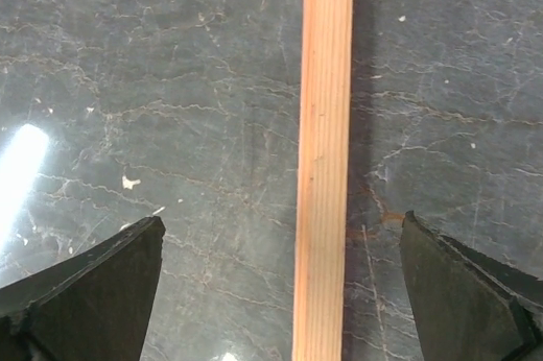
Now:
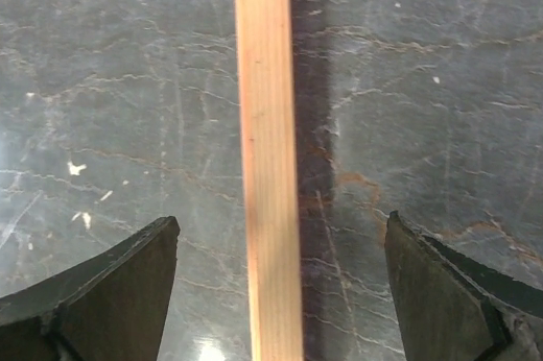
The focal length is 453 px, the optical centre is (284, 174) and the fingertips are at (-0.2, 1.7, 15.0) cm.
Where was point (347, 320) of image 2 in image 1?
[378, 337]
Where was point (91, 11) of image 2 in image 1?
[164, 44]
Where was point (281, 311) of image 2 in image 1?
[325, 324]
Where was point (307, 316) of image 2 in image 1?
[344, 332]
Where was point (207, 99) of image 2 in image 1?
[269, 136]
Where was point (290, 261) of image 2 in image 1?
[336, 282]
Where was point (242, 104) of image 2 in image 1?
[301, 144]
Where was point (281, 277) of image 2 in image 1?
[327, 294]
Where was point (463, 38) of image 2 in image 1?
[497, 115]
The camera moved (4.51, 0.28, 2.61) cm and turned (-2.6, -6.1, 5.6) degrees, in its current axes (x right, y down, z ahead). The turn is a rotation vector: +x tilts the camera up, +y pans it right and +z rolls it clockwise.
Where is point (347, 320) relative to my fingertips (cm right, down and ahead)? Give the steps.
Match in image 1: (378, 337)
Lens distortion: small
Without the rotation = (378, 337) rotated by (2.6, 6.1, -5.6) degrees = (443, 306)
Parallax in x = 443 - 347 = 96 px
Pixels from centre = 443 - 284 = 159 px
Depth = (focal length * move right - pixels from centre * move ahead) / parallax = (453 * 4.51 - 159 * 2.61) / 96 = (2043.03 - 414.99) / 96 = 1628.04 / 96 = 17.0 cm
Right of the camera = (x - centre x) * depth / focal length = (347 - 284) * 17.0 / 453 = 2.4 cm
Down from the camera = (y - centre y) * depth / focal length = (320 - 174) * 17.0 / 453 = 5.5 cm
Offset = (right, down, depth) - fingertips = (2.4, 5.5, 17.0) - (-0.2, 1.7, 15.0) = (2.6, 3.8, 2.0) cm
Would closing now pinch that exact spot? no
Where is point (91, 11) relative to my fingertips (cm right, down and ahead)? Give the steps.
Match in image 1: (164, 44)
Lens distortion: small
Without the rotation = (164, 44) rotated by (2.6, 6.1, -5.6) degrees = (200, 35)
Parallax in x = 200 - 91 = 109 px
Pixels from centre = 200 - 284 = -84 px
Depth = (focal length * move right - pixels from centre * move ahead) / parallax = (453 * 4.51 - (-84) * 2.61) / 109 = (2043.03 - (-219.24)) / 109 = 2262.27 / 109 = 20.8 cm
Right of the camera = (x - centre x) * depth / focal length = (91 - 284) * 20.8 / 453 = -8.9 cm
Down from the camera = (y - centre y) * depth / focal length = (11 - 174) * 20.8 / 453 = -7.5 cm
Offset = (right, down, depth) - fingertips = (-8.9, -7.5, 20.8) - (-0.2, 1.7, 15.0) = (-8.7, -9.2, 5.8) cm
Would closing now pinch that exact spot? no
